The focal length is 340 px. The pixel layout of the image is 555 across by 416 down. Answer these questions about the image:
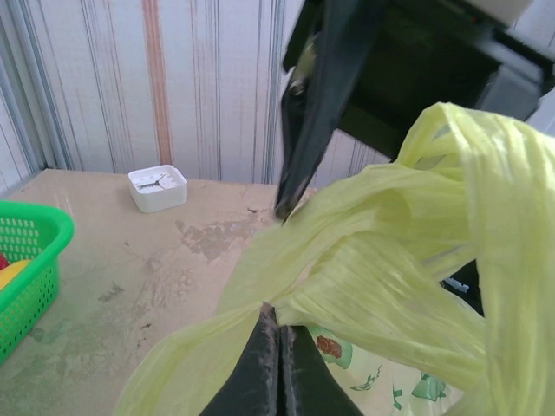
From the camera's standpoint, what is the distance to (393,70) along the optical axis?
0.445ft

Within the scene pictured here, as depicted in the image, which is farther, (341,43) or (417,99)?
(417,99)

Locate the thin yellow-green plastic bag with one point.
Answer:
(374, 285)

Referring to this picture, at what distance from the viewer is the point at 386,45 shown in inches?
5.06

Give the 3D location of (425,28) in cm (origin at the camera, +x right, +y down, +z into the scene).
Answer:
(5.3, -6.2, 11.7)

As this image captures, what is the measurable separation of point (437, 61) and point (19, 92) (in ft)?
2.525

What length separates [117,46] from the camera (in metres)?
0.621

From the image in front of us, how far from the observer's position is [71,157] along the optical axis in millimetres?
733

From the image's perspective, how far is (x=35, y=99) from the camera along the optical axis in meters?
0.659

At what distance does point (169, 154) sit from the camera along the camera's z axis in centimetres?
73.1

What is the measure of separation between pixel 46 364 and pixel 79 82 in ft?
1.743

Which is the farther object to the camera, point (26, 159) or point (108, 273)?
point (26, 159)

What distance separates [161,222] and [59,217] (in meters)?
0.178

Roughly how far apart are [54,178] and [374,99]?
69.9 centimetres

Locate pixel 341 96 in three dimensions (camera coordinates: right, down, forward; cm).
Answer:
(2.2, -3.6, 11.2)

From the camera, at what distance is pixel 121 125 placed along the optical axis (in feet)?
2.291

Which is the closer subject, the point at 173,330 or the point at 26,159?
the point at 173,330

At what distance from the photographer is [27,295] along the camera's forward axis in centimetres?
34.3
